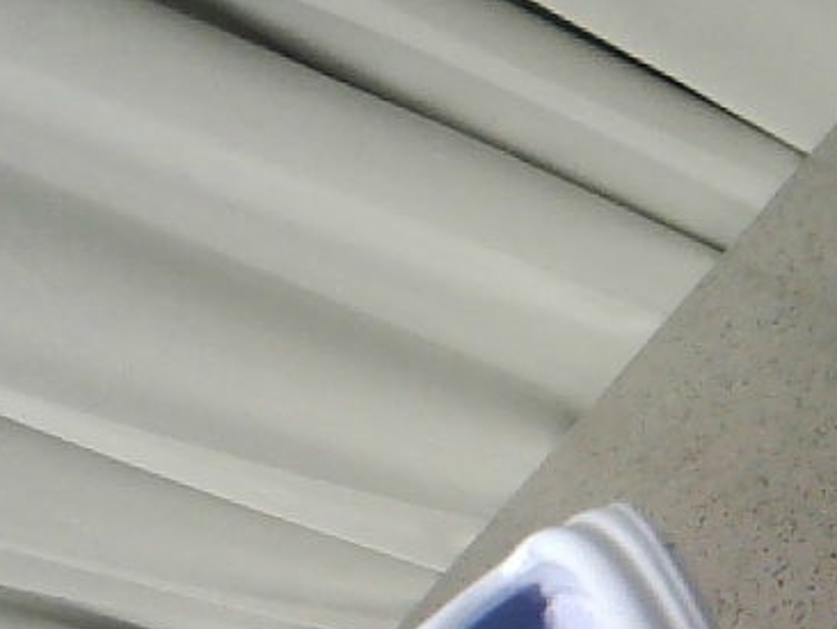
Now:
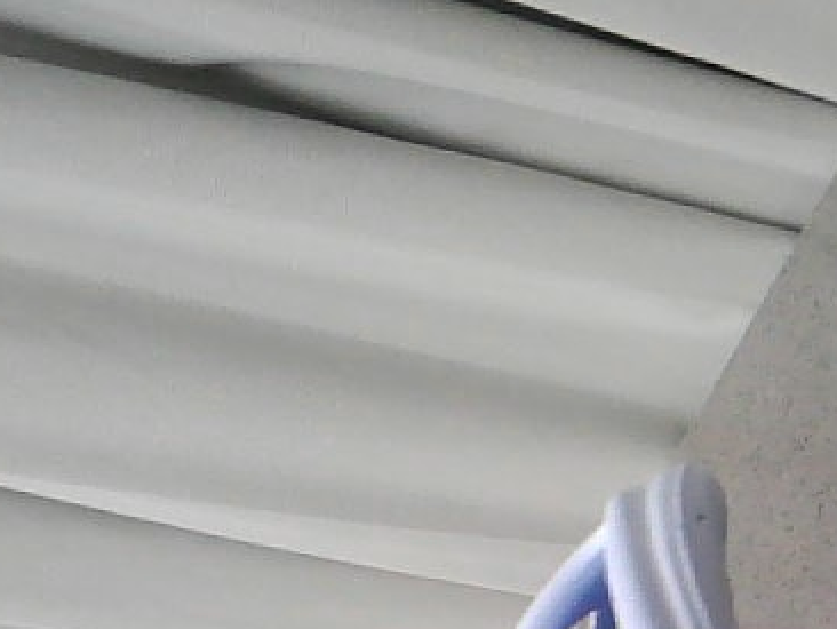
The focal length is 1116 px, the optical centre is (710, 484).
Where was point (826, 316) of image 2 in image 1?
[737, 339]
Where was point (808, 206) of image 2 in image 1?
[734, 230]
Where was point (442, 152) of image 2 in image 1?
[386, 104]
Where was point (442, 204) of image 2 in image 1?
[377, 155]
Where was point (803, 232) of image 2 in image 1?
[726, 253]
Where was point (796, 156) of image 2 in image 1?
[733, 181]
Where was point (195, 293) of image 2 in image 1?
[95, 192]
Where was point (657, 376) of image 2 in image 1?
[558, 361]
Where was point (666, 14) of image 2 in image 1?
[636, 22]
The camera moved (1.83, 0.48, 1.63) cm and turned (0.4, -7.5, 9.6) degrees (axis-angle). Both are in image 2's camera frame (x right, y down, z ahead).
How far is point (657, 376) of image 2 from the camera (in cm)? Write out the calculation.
Same point in image 1: (558, 361)
Lens distortion: small
Without the rotation = (558, 361) rotated by (-0.4, 7.5, -9.6) degrees = (687, 385)
Shift in x = 687 − 657 = 30 px
Pixels from centre = 687 − 710 = -23 px
Depth = (focal length × move right − pixels from centre × move ahead) ÷ shift = (1116 × 1.83 − (-23) × 1.63) ÷ 30 = (2042.28 − (-37.49)) ÷ 30 = 2079.77 ÷ 30 = 69.3 cm
